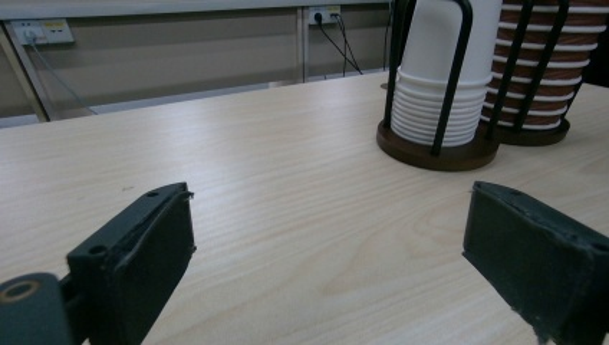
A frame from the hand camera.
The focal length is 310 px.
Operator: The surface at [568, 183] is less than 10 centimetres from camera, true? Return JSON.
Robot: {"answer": false}
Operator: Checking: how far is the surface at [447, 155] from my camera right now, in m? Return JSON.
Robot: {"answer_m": 0.254}
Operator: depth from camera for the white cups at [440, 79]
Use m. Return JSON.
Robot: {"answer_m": 0.242}
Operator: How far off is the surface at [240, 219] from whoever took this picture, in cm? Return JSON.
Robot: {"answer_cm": 20.8}
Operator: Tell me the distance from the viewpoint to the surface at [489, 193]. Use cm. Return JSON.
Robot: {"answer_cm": 8.0}
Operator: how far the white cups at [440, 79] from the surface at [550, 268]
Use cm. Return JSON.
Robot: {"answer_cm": 20.8}
